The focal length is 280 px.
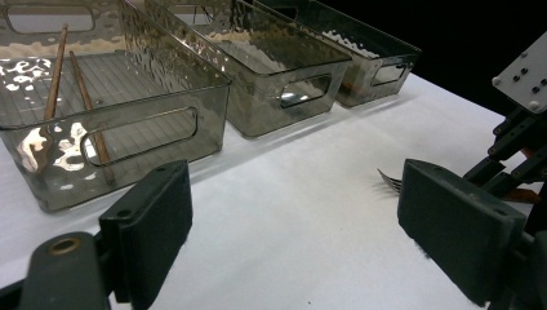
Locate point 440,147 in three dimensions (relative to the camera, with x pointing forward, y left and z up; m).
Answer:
(0.375, -0.228, 0.009)

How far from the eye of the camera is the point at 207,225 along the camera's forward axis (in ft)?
0.701

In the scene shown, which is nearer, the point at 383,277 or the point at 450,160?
the point at 383,277

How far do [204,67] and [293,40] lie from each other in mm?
196

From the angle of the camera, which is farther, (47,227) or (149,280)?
(47,227)

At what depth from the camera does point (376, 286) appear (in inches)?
7.98

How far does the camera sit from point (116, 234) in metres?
0.063

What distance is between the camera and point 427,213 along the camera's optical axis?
85mm

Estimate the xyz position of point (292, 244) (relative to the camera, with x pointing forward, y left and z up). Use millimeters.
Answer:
(215, -16, -70)

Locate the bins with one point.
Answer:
(271, 71)

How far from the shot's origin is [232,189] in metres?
0.246

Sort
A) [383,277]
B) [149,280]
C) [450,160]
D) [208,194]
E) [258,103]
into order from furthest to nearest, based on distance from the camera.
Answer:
1. [450,160]
2. [258,103]
3. [208,194]
4. [383,277]
5. [149,280]

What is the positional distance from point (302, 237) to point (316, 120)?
0.182 meters

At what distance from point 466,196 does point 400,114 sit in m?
0.390

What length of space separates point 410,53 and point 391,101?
7.7 cm

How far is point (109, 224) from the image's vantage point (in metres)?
0.062

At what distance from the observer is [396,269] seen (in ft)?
0.711

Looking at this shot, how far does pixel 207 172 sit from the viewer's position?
255mm
